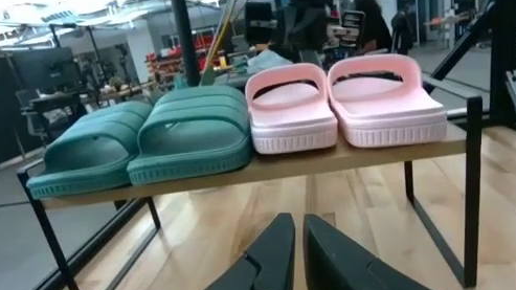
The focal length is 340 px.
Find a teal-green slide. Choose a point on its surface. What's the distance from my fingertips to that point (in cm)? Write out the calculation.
Where the fingertips would meet: pixel (298, 227), depth ≈ 11.0 cm
Teal-green slide: pixel (195, 143), depth ≈ 32.1 cm
Forward = object depth - fingertip depth = 32.1 - 11.0 = 21.1 cm
Right of the fingertips ≈ -7.8 cm
Down from the fingertips ≈ -4.2 cm
Distance = √(forward² + right² + down²) = √(21.1² + (-7.8)² + (-4.2)²) = 22.9 cm
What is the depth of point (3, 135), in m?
3.580
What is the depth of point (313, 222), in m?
0.098
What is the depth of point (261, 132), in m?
0.310
